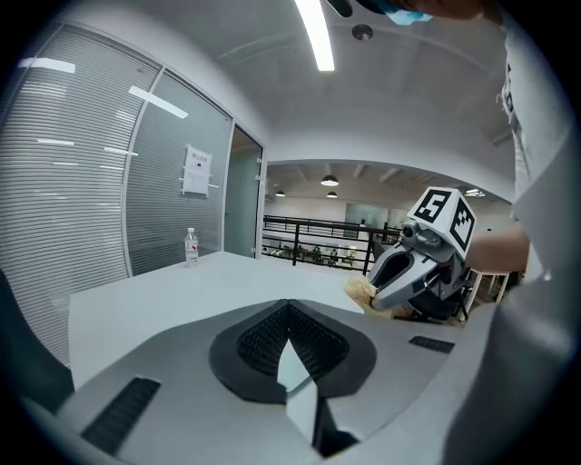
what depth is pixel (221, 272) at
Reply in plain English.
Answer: Roughly 0.64 meters.
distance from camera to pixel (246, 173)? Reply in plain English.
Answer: The camera is 2.08 meters from pixel (246, 173).
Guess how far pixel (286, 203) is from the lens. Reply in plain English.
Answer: Depth: 4.66 meters.
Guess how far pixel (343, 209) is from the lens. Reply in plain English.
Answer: 4.06 meters or so.
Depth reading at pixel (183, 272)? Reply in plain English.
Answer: I'd estimate 0.57 meters.
